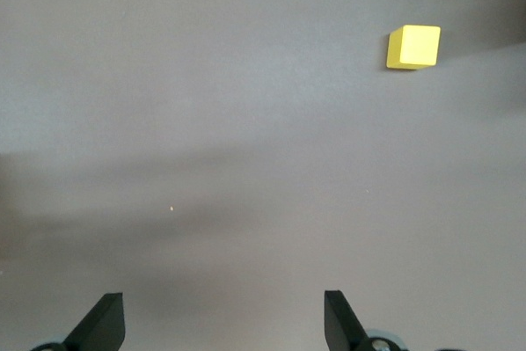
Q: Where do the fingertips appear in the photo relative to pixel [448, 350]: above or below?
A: above
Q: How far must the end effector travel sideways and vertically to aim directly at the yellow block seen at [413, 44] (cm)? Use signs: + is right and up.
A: [23.6, 19.7]
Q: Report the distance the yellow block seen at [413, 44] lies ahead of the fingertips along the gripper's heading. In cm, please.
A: 30.8
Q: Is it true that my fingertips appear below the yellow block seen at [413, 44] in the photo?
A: yes
